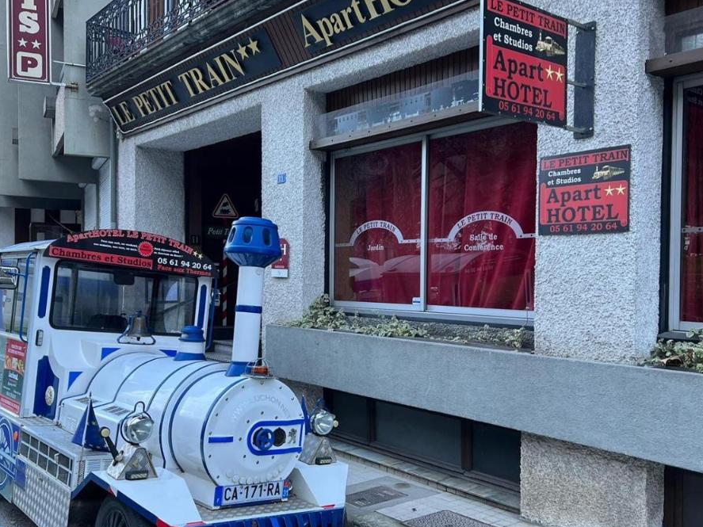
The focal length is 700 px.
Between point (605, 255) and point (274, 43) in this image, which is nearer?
point (605, 255)

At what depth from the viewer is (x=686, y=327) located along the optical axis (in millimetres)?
5013

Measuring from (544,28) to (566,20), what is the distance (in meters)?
0.23

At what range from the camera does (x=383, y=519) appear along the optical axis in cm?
535

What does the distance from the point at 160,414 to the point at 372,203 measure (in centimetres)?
394

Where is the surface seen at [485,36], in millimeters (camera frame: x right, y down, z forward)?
(840, -1425, 4510)

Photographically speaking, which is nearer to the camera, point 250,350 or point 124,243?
point 250,350

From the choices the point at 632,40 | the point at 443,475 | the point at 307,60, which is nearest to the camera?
the point at 632,40

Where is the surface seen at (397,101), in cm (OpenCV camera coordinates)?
(46, -162, 711)

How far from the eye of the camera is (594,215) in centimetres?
511

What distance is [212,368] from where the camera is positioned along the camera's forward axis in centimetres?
466

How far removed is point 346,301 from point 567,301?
3.18 metres

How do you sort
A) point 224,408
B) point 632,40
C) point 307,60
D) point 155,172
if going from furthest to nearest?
1. point 155,172
2. point 307,60
3. point 632,40
4. point 224,408

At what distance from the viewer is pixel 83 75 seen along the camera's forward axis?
11.8 m

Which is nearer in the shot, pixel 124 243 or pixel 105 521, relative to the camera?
pixel 105 521

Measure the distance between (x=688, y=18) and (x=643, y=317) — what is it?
6.87ft

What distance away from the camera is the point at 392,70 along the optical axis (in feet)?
23.1

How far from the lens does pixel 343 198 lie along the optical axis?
316 inches

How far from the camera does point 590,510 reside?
5.01 metres

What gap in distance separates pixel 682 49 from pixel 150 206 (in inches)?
333

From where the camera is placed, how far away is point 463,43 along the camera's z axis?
248 inches

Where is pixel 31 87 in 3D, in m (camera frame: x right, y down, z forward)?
(-6.21, -3.41, 13.50)

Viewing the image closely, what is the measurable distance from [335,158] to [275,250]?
3.74 m
